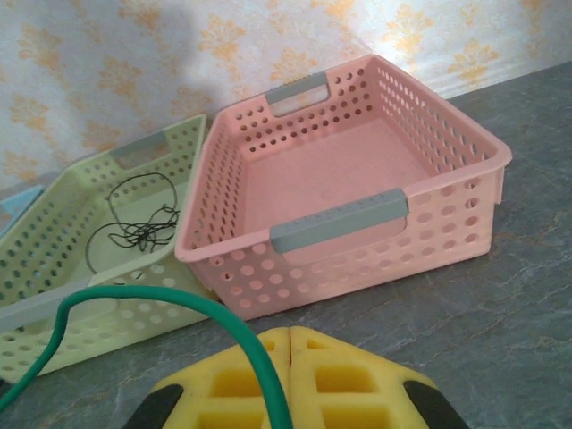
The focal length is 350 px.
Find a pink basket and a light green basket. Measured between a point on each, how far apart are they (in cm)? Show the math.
Pink basket: at (368, 187), depth ≈ 34.9 cm
Light green basket: at (42, 249), depth ≈ 37.9 cm
Difference across the image ≈ 35.6 cm
Depth difference = 37.9 - 34.9 = 3.0 cm
Total distance = √(difference across the image² + depth difference²) = √(35.6² + 3.0²) = 35.7 cm
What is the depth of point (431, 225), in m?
0.216
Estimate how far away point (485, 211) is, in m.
0.216
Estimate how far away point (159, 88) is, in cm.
45.0
